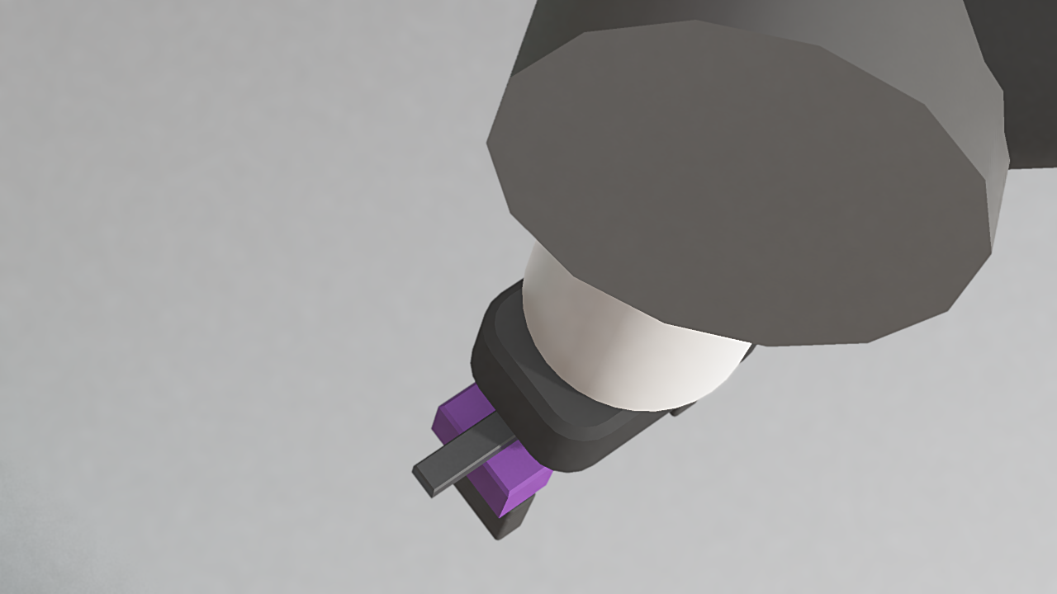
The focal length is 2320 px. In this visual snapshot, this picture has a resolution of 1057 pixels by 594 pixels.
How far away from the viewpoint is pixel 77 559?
1.867 metres

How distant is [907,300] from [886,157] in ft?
0.127

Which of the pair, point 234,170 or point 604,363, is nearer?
point 604,363

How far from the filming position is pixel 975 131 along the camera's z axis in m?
0.372

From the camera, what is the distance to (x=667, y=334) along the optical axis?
1.630 ft

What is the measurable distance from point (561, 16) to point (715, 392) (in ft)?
5.208

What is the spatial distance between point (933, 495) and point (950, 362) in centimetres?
13.2

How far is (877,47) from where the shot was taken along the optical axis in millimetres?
361

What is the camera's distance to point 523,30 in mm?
2180

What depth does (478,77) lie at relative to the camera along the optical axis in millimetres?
2148

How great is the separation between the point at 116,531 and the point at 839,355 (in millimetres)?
621

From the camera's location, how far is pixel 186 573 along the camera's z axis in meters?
1.859

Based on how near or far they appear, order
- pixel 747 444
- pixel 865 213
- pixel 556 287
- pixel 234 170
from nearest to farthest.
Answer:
pixel 865 213 < pixel 556 287 < pixel 747 444 < pixel 234 170

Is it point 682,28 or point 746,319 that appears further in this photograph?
point 746,319

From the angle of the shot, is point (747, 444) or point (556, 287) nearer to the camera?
point (556, 287)

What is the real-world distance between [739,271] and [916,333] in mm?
1605

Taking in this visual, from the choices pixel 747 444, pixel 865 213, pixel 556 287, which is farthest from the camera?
pixel 747 444

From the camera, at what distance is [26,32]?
2179mm

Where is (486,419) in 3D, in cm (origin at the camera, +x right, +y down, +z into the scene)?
(-1.0, 3.0, 56.9)

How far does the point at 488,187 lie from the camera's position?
2.076 metres

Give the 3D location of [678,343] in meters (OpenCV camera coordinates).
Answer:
(0.032, 0.010, 0.501)

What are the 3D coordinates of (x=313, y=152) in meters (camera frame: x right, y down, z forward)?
(-0.194, -0.131, 2.099)

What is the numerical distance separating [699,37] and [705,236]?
0.170ft
